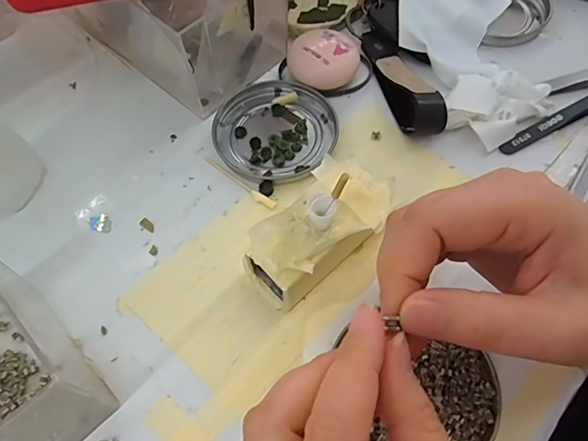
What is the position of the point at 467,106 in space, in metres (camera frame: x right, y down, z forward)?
(0.109, -0.071, 0.286)

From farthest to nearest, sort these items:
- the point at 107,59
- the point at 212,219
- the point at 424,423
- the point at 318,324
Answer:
the point at 107,59
the point at 212,219
the point at 318,324
the point at 424,423

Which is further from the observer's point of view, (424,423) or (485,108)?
(485,108)

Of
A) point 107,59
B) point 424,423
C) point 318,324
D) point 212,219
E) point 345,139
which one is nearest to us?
point 424,423

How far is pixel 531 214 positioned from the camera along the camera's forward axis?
156 mm

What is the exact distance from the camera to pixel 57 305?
24.8 cm

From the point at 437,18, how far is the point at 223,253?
22.9cm

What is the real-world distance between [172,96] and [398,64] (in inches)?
6.28

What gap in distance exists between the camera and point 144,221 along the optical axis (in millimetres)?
274

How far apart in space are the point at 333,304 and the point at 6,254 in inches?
7.42

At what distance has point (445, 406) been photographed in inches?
8.44

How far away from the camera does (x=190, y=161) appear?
29.4 centimetres

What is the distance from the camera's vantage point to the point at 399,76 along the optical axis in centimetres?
31.2

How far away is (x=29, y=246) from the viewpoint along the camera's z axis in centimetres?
26.7

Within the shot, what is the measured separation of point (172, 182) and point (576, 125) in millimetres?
265

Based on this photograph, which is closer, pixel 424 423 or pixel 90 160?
pixel 424 423

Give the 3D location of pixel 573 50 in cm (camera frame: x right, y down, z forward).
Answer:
(21.2, -12.9, 34.7)

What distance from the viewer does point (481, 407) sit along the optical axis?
212 millimetres

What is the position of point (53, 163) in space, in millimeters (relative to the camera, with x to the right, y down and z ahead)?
(-156, -37, 297)

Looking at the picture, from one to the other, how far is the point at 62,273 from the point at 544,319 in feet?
0.784

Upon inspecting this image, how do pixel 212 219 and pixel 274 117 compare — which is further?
pixel 274 117

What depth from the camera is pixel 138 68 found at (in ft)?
1.097

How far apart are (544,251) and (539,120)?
0.567 ft
